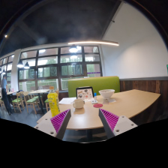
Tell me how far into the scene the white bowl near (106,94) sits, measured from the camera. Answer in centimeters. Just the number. 71.5
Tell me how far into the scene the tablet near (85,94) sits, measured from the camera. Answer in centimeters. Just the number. 94.5
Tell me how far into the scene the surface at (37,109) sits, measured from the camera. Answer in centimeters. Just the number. 206.5
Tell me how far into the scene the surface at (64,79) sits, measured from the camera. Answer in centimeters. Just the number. 333.6
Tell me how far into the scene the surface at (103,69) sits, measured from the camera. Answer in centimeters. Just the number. 348.9
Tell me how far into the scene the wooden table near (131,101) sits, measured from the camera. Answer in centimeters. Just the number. 50.9
